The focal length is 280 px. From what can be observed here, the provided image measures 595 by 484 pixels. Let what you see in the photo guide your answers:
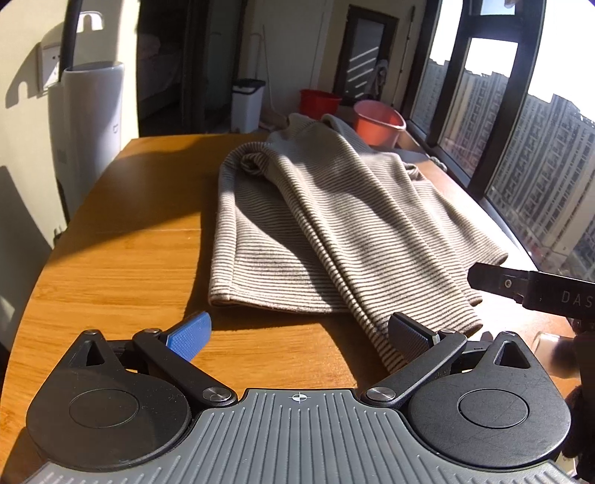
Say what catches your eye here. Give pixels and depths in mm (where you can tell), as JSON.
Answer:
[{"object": "white bin", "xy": [247, 104], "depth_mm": 1741}, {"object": "red bucket", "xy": [320, 102], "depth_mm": 1927}, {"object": "white cylinder appliance", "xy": [91, 123], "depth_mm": 331}, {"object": "wooden table", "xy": [123, 257], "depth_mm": 206}, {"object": "pink basin", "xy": [379, 121]}, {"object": "grey striped garment", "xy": [327, 231], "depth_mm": 214}]

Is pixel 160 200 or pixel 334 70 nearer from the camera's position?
pixel 160 200

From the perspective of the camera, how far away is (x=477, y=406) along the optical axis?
0.049m

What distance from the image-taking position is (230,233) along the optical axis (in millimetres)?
218

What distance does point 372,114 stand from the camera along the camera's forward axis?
200.8 cm

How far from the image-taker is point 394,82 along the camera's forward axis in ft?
6.757

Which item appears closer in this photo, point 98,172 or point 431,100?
point 98,172

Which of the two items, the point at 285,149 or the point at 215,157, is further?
the point at 215,157

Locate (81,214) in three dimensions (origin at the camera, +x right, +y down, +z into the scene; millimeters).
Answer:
(-238, -36, 236)

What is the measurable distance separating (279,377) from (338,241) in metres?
0.110

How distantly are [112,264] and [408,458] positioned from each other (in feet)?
0.787

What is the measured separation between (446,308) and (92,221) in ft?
1.086

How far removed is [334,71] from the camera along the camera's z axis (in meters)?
2.067

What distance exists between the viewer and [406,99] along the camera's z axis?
212.6 centimetres

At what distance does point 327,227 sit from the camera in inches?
8.53

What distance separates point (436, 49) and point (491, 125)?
3.603ft

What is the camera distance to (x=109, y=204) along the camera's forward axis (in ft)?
0.840

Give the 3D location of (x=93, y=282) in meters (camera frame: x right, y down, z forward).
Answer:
(-0.166, 0.028, 0.180)
